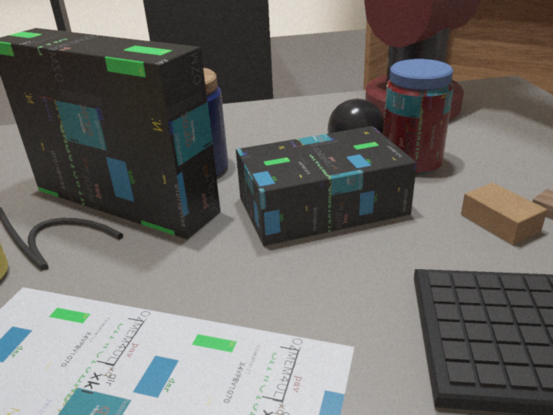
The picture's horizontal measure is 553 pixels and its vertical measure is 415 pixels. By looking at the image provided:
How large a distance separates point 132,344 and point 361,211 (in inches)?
9.78

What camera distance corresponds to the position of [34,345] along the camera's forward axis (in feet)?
1.308

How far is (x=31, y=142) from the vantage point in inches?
22.27

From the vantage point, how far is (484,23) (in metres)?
1.540

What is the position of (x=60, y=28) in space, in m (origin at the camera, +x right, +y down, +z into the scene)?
(-0.860, -0.714, 2.038)

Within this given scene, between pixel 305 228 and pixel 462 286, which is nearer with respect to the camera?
pixel 462 286

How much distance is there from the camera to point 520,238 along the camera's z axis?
1.579ft

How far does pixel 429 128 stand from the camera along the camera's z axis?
1.855 ft

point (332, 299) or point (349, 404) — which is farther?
point (332, 299)

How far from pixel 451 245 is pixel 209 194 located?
0.793 feet

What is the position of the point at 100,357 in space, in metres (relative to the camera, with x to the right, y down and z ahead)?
(-0.132, 0.113, 0.385)

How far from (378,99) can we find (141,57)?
0.393m

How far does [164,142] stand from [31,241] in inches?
7.02

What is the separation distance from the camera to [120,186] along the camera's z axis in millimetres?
522

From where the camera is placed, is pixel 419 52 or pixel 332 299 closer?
pixel 332 299

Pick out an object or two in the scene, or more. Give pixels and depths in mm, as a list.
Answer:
- box [503, 213]: 479 mm

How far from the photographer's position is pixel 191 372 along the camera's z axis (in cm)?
36.9

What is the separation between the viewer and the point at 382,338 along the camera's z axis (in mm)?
389
